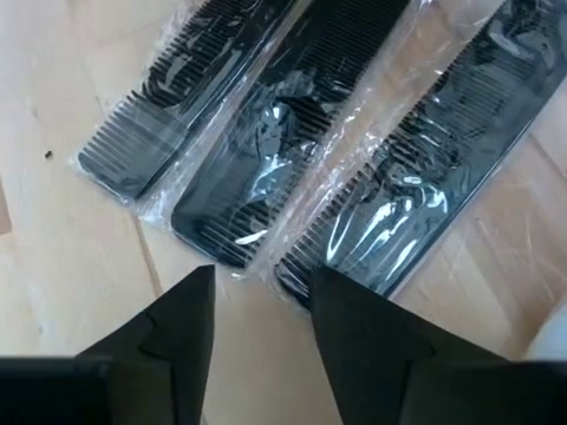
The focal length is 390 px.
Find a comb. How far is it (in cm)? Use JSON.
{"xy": [370, 236], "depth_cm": 11.1}
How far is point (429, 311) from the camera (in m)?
0.11
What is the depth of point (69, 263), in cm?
12.5
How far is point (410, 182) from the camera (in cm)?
11.4
